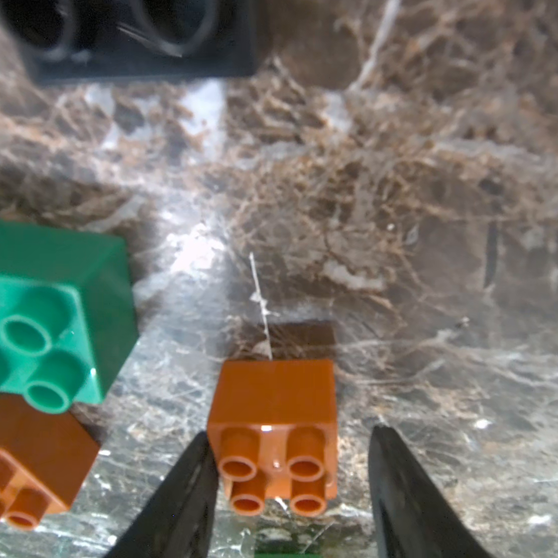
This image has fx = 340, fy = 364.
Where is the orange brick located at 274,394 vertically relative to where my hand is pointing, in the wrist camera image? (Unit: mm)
18 millimeters up
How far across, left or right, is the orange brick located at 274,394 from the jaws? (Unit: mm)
6 millimeters left
